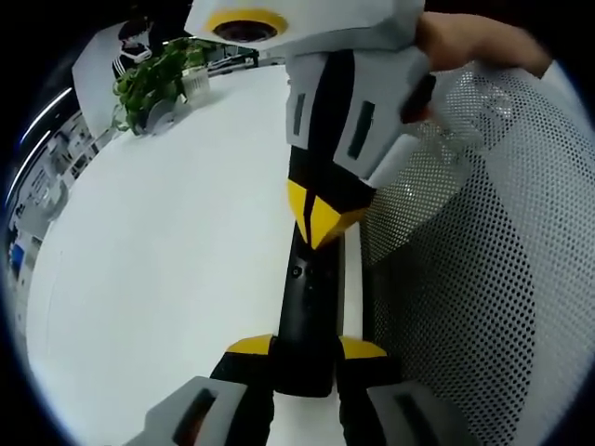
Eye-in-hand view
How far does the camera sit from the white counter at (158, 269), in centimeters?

About 15.3cm.

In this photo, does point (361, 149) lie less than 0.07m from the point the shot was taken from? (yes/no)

No.

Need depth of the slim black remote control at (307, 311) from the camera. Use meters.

Somewhere near 0.119m.

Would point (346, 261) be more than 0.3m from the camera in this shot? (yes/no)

No.

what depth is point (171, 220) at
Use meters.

It's about 0.188m away.

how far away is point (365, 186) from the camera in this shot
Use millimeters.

Estimated at 97mm.

